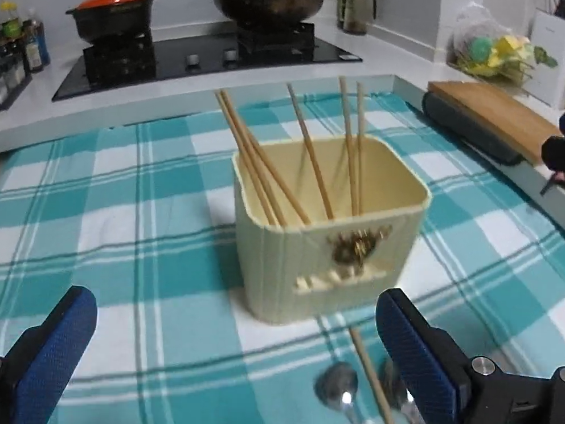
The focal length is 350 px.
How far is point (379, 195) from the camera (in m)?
0.347
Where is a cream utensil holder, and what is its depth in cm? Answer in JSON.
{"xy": [327, 266], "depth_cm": 27.0}
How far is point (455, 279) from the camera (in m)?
0.333
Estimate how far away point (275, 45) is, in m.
0.871
